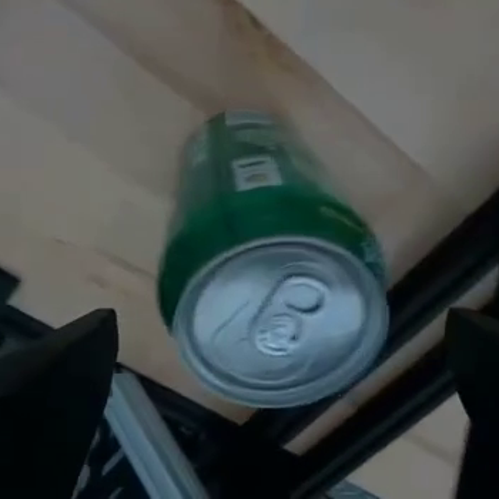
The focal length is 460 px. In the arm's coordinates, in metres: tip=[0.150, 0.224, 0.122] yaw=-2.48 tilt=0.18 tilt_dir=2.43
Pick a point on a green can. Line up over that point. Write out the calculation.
Green can: pixel (273, 300)
Spot straight below the gripper: (272, 310)
Offset right in the picture: about 0.000 m
Offset up in the picture: about 0.003 m
Picture right, in the arm's axes = (cos(yaw), sin(yaw)) = (cos(-2.48), sin(-2.48)) = (-0.789, -0.614)
Picture up, in the arm's axes = (-sin(yaw), cos(yaw)) = (0.614, -0.789)
Move = offset right * picture right + offset up * picture up = 0.000 * (-0.789, -0.614) + 0.003 * (0.614, -0.789) = (0.002, -0.002) m
Target = tip + move = (0.150, 0.224) + (0.002, -0.002) = (0.152, 0.222) m
Length of the move = sqrt(0.002^2 + (-0.002)^2) = 0.003 m
Lined up already (within 0.02 m)? 0.003 < 0.02, so yes
